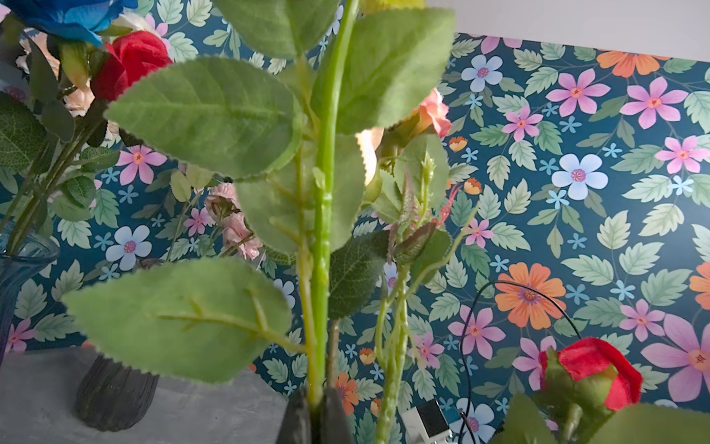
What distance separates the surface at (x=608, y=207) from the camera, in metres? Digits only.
0.708
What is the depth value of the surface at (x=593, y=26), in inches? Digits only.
33.2
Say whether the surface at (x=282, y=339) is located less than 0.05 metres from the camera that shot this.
No.
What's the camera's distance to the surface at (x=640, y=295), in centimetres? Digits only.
66.9
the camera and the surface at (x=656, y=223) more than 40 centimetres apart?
Yes.
